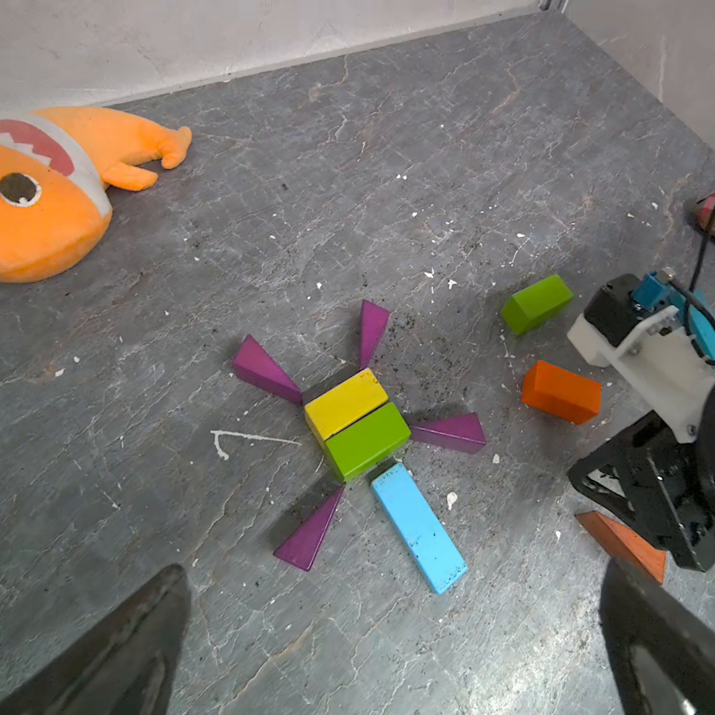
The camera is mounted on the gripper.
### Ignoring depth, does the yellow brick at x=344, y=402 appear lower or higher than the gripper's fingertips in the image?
higher

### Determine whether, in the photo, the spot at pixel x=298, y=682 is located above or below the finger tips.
below

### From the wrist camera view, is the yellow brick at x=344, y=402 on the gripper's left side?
yes

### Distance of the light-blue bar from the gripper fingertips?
about 8.6 inches

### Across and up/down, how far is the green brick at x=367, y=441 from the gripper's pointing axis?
0.8 inches left and 4.1 inches down

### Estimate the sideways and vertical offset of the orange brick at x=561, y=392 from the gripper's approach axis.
5.6 inches right and 3.8 inches down

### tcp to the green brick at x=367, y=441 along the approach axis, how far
about 7.3 inches

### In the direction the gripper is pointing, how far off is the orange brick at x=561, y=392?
about 9.5 inches

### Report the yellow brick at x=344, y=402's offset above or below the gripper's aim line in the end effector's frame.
3.3 inches down

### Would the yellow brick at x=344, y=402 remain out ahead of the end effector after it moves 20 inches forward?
no

